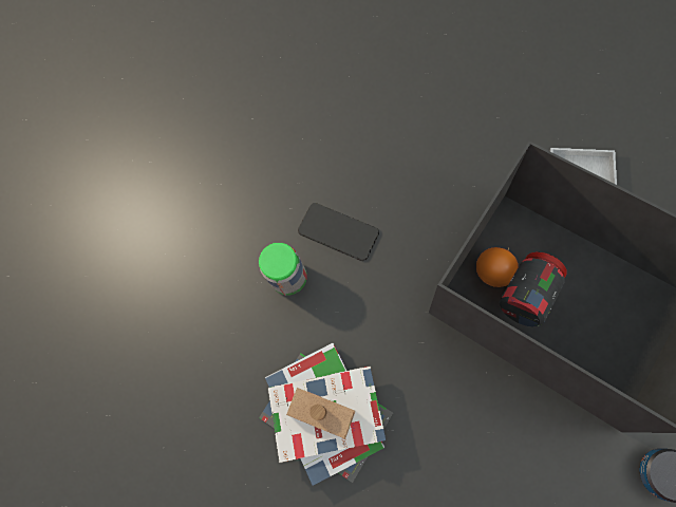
1. Say the depth of the point at (543, 281). A rough figure will do. Use a full sentence.
The range from the camera to the point at (543, 281) is 952mm.
2. If I'm looking through this camera, how far away is the phone at (338, 231)? A rough figure will do. Tell me briefly.
The depth of the phone at (338, 231) is 1133mm.
3. From where this photo was taken, how far away is the point at (405, 396)? A rough figure will do. Tell me briefly.
The scene depth at the point at (405, 396) is 1028mm.
4. Say the depth of the box at (333, 418). A rough figure will do. Tell me briefly.
The box at (333, 418) sits 943mm from the camera.
5. Less than 440mm from the camera: is that where the jar at (282, 268) is? Answer yes or no.
no
